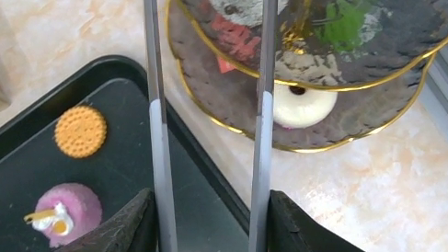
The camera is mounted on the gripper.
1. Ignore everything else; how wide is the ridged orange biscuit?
about 49 millimetres
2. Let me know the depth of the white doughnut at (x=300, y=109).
about 337 millimetres
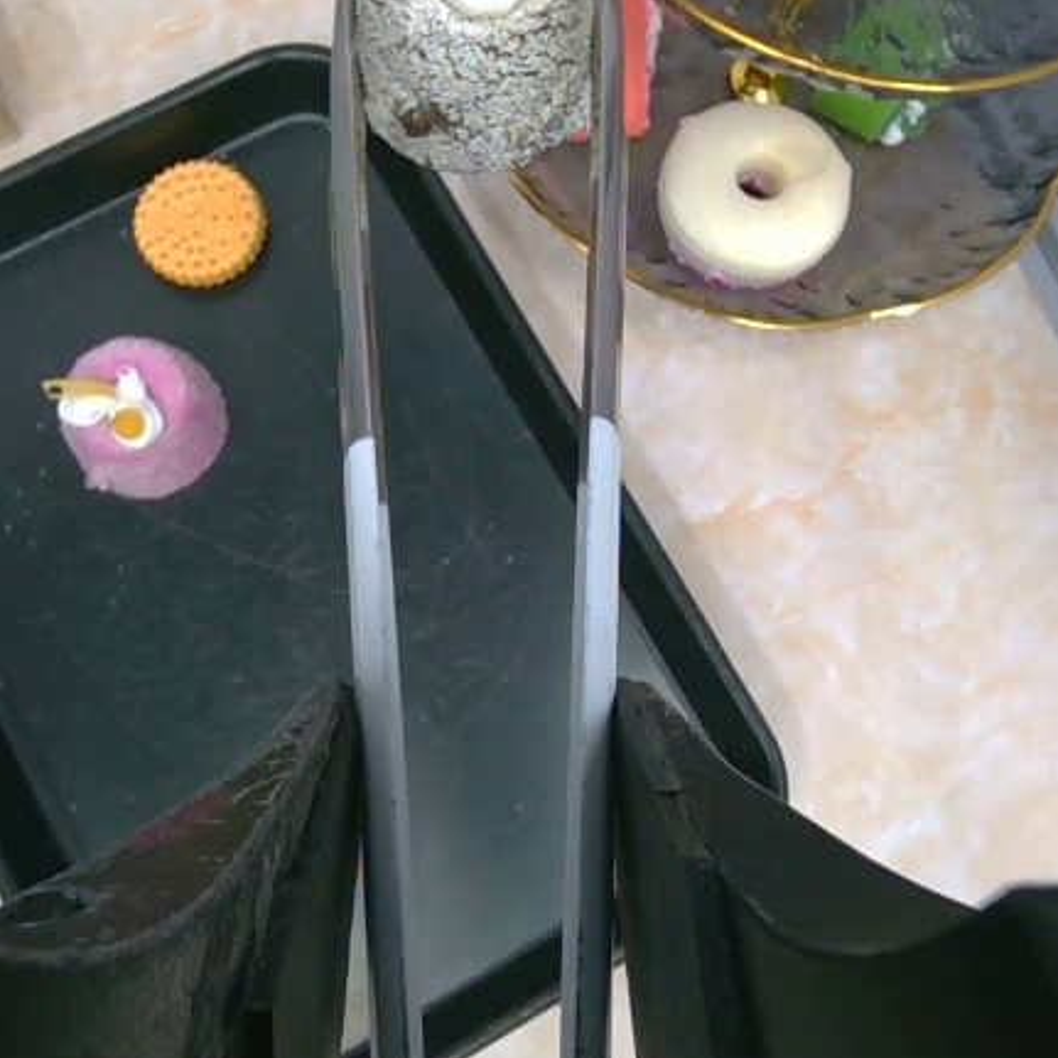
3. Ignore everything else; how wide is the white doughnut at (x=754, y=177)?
about 68 millimetres
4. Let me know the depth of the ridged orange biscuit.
about 388 millimetres
